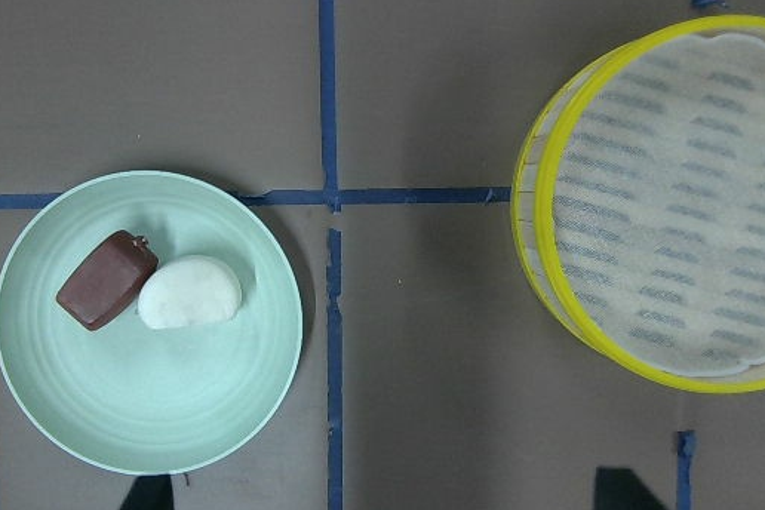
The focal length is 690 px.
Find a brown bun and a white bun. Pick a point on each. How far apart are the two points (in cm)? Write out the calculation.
Brown bun: at (107, 282), depth ≈ 42.9 cm
White bun: at (190, 292), depth ≈ 43.2 cm
Difference in the image plane ≈ 5.2 cm
Depth difference = 43.2 - 42.9 = 0.3 cm
Distance = √(difference in the image plane² + depth difference²) = √(5.2² + 0.3²) = 5.2 cm
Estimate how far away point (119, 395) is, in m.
0.47
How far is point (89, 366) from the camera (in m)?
0.47
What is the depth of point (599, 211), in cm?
43.2
